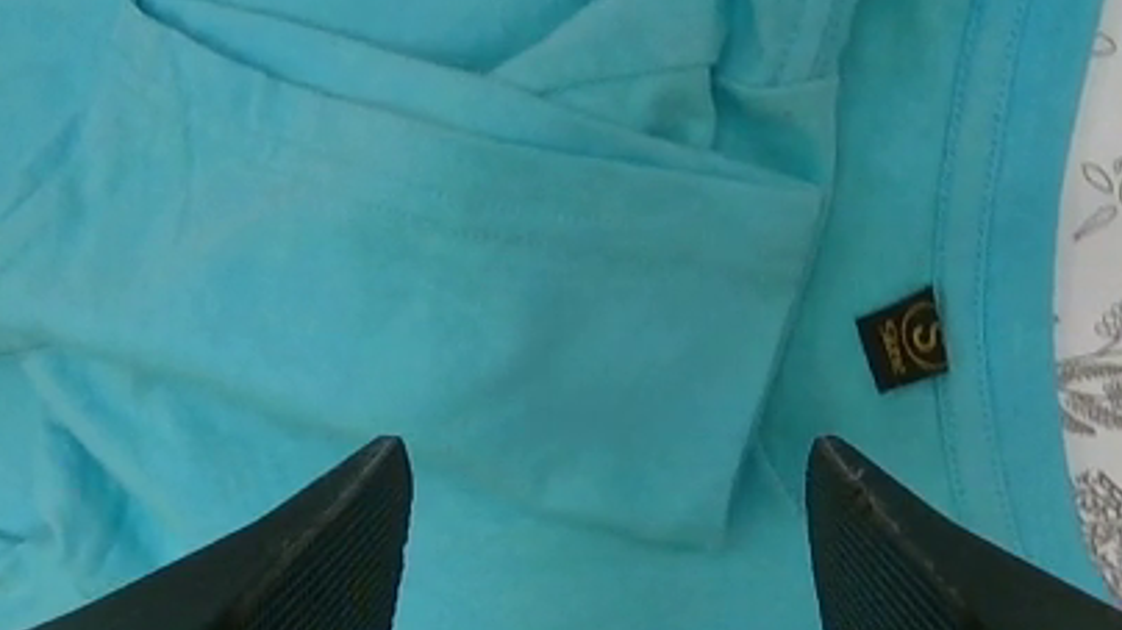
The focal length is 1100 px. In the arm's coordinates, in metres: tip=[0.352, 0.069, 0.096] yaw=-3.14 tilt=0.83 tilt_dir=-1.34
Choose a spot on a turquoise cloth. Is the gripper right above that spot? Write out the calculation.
Turquoise cloth: at (537, 173)
Where the gripper would land: (705, 387)
Offset right in the picture ≈ -0.036 m
Offset up in the picture ≈ 0.044 m
Picture right, in the arm's axes = (cos(yaw), sin(yaw)) = (cos(-3.14), sin(-3.14)) = (-1.000, -0.002)
Picture up, in the arm's axes = (-sin(yaw), cos(yaw)) = (0.002, -1.000)
Move = offset right · picture right + offset up · picture up = -0.036 · (-1.000, -0.002) + 0.044 · (0.002, -1.000) = (0.036, -0.044) m
Target = tip + move = (0.352, 0.069) + (0.036, -0.044) = (0.388, 0.025) m
Distance to move = √(0.036² + (-0.044)²) = 0.057 m
Lined up (within 0.02 m)? 0.057 ≥ 0.02, so no
